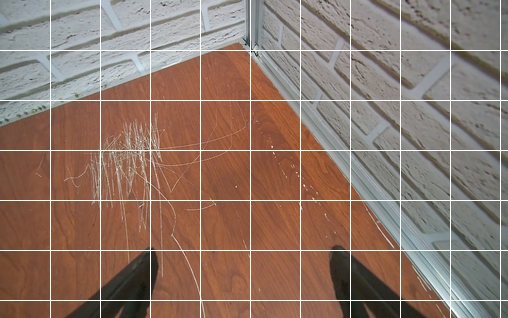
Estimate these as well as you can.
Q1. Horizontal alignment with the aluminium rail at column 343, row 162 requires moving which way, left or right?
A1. Right.

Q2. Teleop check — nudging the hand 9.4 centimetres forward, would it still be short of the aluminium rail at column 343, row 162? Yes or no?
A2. Yes.

